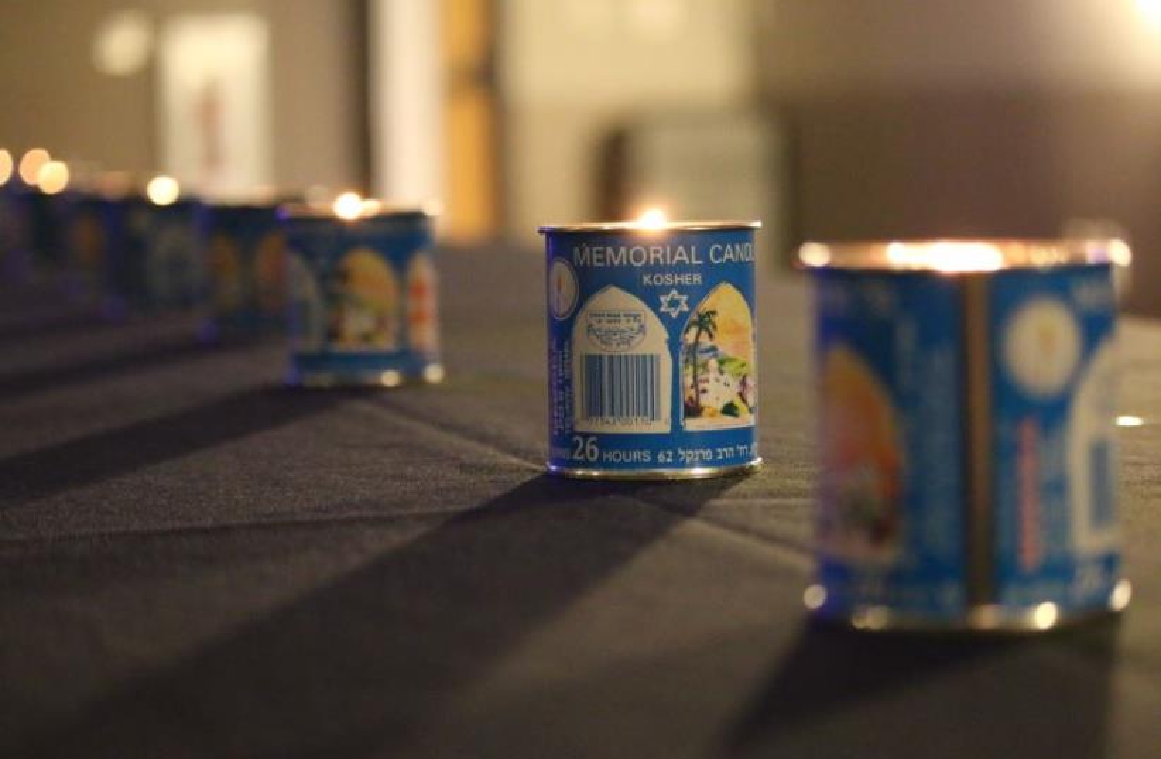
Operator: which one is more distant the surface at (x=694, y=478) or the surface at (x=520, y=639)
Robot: The surface at (x=694, y=478)
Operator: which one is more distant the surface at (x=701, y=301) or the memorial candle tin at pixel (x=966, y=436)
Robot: The surface at (x=701, y=301)
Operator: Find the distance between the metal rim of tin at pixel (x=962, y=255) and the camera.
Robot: 21.9 inches
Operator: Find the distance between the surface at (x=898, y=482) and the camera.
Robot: 21.0 inches
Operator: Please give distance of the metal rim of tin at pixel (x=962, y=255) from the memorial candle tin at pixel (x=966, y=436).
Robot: 1.6 inches
